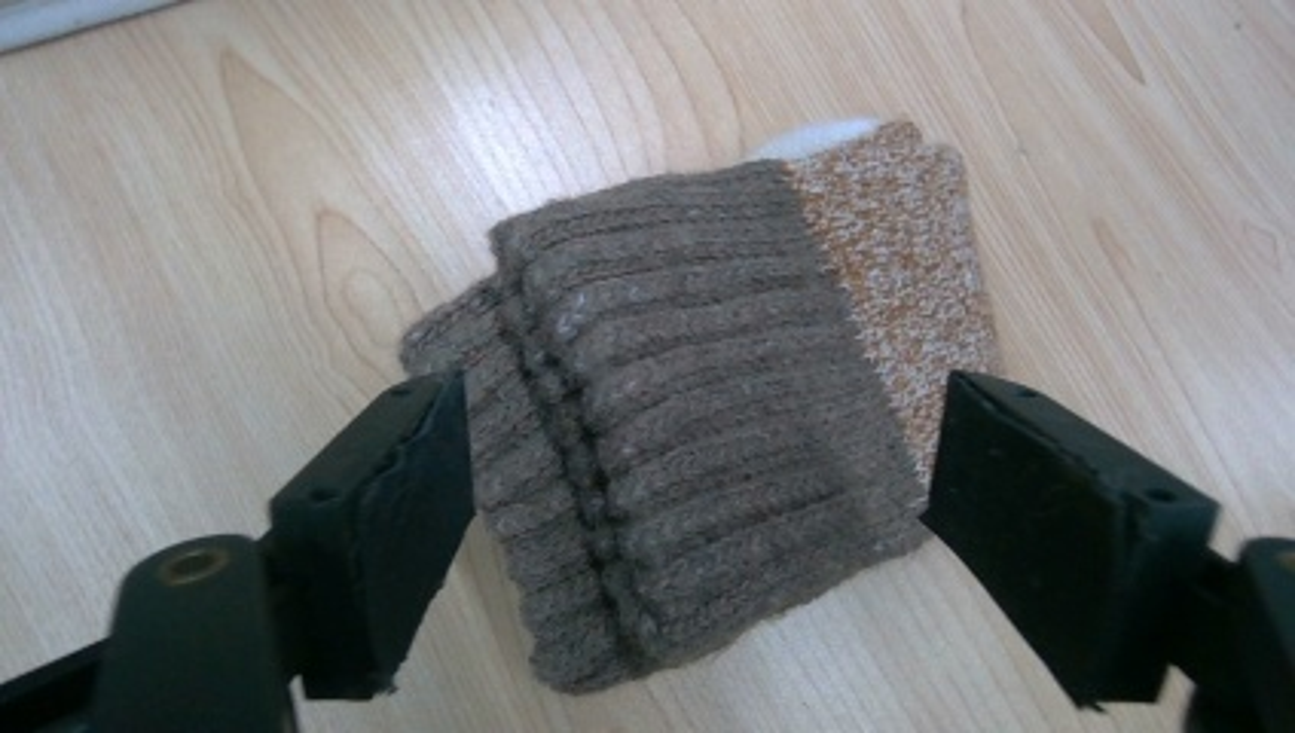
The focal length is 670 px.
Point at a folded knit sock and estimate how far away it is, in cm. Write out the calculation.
Location: (704, 380)
Opposite edges: (644, 177), (821, 590)
Span in pixels = sqrt((821 - 644)**2 + (590 - 177)**2) = 449 px
True span ~ 8.4 cm
Distance from the camera = focal length * true span / span in pixels = 670 * 8.4 / 449 = 12.5 cm
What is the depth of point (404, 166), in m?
0.193
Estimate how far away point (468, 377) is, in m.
0.124
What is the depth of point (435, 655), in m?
0.171
